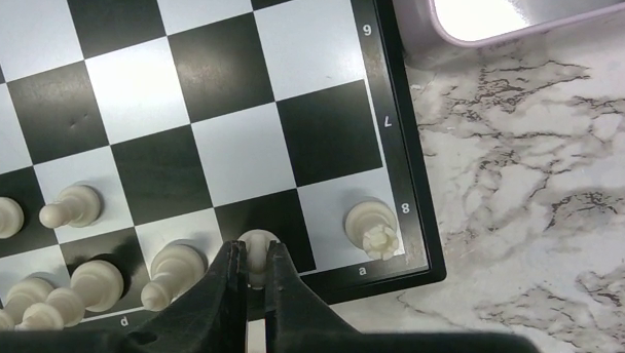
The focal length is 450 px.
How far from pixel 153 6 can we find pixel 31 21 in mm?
45

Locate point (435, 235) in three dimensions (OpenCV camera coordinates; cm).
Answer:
(4.4, 2.1, 16.4)

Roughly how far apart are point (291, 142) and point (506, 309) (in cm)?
11.1

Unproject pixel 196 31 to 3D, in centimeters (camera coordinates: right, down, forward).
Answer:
(-4.0, -5.0, 15.4)

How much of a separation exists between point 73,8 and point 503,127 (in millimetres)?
163

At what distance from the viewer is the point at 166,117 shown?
6.19 inches

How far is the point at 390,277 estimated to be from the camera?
16.6cm

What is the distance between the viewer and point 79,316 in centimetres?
13.8

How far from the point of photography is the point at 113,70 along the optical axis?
155 mm

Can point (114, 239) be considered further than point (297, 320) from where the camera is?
Yes

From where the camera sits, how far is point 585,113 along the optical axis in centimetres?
17.5

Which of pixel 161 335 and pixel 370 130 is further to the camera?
pixel 370 130

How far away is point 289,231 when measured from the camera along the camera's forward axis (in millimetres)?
163

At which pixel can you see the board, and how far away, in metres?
(393, 163), 0.160 metres

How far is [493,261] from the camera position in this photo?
18.2 cm

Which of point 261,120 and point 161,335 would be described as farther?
point 261,120

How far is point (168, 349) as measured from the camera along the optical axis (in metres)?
0.062

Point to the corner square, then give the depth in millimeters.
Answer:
(373, 229), 139 millimeters

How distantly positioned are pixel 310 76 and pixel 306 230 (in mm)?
55
